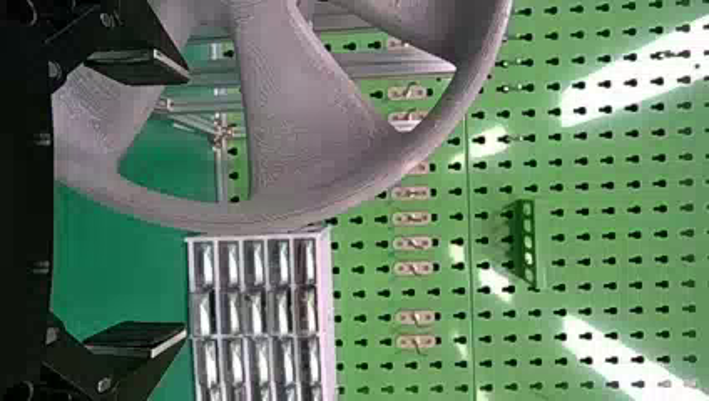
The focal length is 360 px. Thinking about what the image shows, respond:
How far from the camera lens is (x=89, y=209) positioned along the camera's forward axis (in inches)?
15.48

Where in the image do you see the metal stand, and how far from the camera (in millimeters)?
(377, 65), 299 millimeters

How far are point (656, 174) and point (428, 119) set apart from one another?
751mm

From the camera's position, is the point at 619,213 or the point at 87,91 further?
the point at 619,213

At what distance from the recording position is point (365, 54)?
0.985 ft

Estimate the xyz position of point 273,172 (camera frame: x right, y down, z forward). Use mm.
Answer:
(-45, -17, 195)

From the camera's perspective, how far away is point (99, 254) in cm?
40.6

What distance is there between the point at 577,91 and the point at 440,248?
0.41 meters

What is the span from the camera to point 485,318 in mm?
714

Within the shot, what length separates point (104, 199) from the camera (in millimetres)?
166

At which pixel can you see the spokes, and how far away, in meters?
(273, 101), 0.186 meters

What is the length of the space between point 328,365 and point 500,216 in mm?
427

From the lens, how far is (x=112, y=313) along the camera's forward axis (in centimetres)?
42.4

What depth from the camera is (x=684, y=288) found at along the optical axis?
0.69 m

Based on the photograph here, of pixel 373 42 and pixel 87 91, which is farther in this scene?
pixel 373 42

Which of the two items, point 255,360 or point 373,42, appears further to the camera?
point 373,42

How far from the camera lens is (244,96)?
186mm

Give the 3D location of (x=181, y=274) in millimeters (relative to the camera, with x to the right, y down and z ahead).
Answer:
(-281, 114, 577)

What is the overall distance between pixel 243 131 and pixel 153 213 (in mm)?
572
